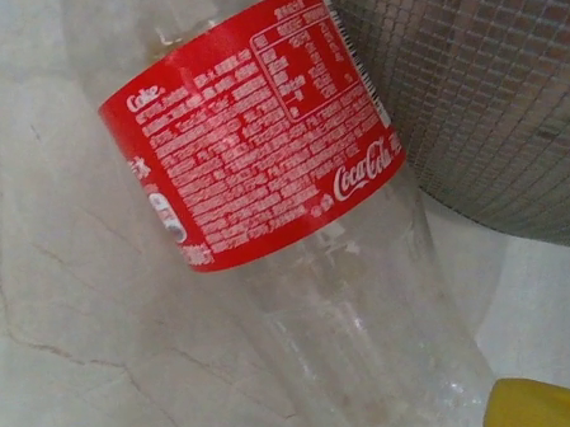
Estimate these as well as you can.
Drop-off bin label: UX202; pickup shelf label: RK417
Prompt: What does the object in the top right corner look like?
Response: It is a curved, silvery-grey object with a fine mesh or grid pattern.

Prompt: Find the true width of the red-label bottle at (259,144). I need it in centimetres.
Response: 5.5 cm

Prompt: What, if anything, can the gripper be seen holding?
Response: It can't be seen holding anything.

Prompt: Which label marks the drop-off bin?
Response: UX202

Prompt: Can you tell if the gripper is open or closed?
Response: No, too little of the gripper is in view to tell whether it is open or closed.

